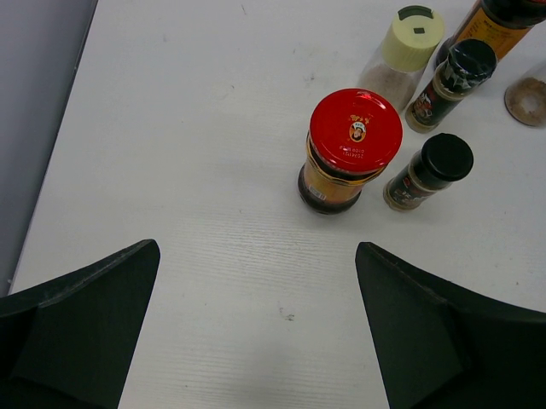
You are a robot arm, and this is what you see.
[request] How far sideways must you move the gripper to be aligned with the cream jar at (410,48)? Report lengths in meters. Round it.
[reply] Measured left/right from the fingertips, the cream jar at (410,48) sits 0.13 m right.
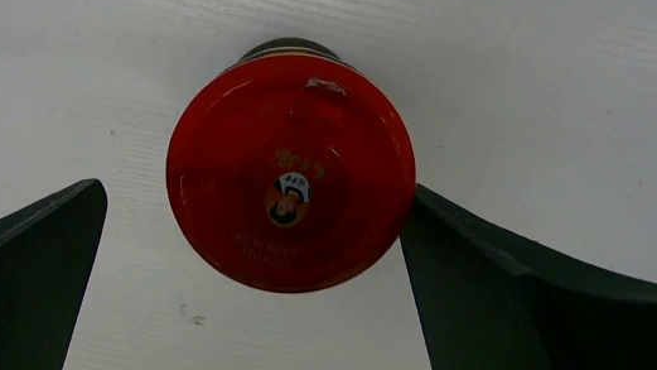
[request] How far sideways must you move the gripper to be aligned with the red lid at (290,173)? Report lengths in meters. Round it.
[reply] Measured left/right from the fingertips, the red lid at (290,173) sits 0.01 m right.
